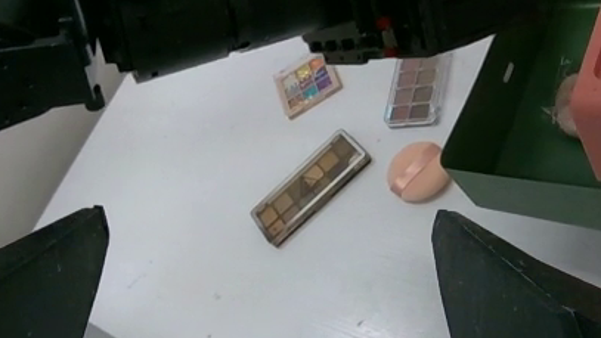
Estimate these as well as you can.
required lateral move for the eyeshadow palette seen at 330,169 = right
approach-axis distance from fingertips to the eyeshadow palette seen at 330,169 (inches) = 10.9
